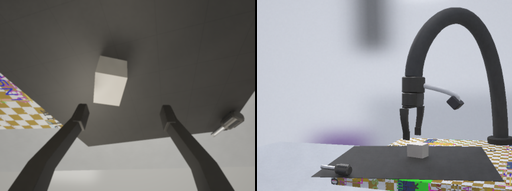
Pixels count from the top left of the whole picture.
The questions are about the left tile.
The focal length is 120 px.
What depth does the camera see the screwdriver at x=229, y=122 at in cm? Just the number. 24.6
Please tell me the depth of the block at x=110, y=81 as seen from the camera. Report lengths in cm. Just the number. 14.3
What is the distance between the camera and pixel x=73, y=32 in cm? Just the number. 13.9
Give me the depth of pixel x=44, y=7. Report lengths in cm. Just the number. 12.2
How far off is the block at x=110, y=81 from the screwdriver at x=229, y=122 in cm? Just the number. 25.8
